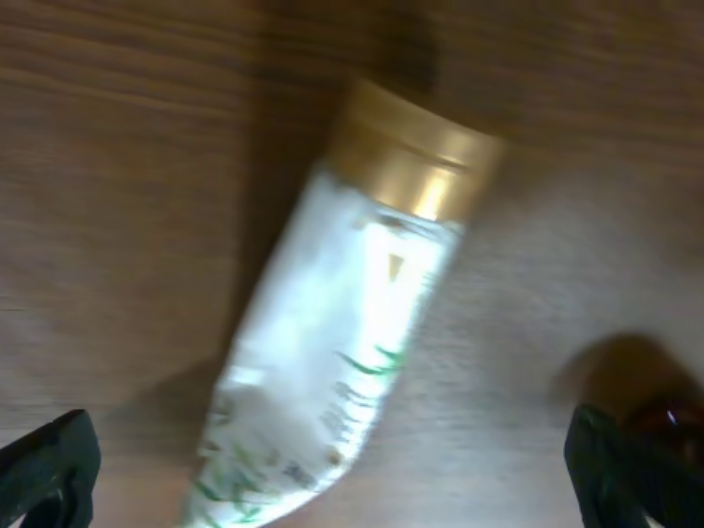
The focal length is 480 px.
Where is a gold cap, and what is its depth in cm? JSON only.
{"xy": [414, 153], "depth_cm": 12.2}
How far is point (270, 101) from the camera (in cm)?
15.6
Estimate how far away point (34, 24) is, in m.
0.14
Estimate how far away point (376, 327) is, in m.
0.15
